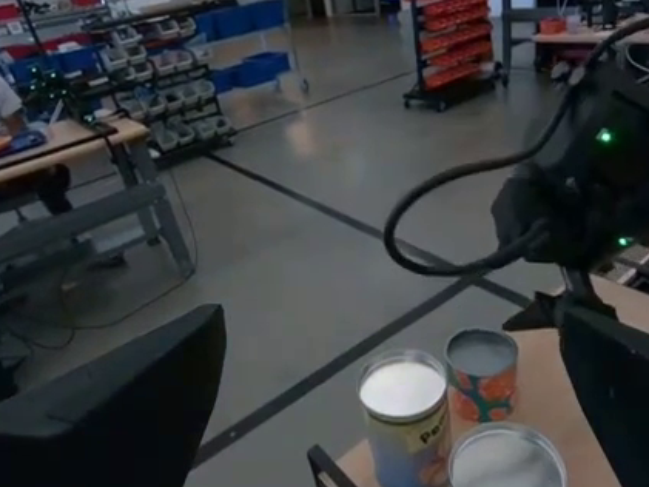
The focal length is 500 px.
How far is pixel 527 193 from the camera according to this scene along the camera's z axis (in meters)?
0.353

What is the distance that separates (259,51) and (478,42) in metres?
2.289

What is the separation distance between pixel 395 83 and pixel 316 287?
370.6cm

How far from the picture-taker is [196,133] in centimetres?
461.4

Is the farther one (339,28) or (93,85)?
(339,28)

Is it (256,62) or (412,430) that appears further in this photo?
(256,62)

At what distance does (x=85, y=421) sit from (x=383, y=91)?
220.24 inches

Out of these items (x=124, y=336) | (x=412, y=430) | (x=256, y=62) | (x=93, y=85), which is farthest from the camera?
(x=256, y=62)

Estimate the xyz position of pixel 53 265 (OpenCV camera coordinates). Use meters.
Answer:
(-1.402, 0.116, 2.677)

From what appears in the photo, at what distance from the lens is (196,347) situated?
8.9cm

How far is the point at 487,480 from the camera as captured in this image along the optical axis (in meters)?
0.286

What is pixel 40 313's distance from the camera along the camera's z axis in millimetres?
2796

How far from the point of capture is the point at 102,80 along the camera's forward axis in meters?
4.037

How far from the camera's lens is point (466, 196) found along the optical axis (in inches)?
122.06

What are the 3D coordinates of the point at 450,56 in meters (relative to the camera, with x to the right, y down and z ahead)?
(1.228, -1.816, 4.768)

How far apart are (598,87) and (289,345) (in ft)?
6.463

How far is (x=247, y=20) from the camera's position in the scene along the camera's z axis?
4.946 meters

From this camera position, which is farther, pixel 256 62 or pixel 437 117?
pixel 256 62

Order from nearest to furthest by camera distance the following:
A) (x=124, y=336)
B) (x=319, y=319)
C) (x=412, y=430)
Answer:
(x=412, y=430) → (x=319, y=319) → (x=124, y=336)

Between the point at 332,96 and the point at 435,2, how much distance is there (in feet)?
4.896

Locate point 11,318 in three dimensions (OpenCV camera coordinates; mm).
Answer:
(-1692, 406, 2805)

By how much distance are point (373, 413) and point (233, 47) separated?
17.901 feet

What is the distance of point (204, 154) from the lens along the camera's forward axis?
15.436ft
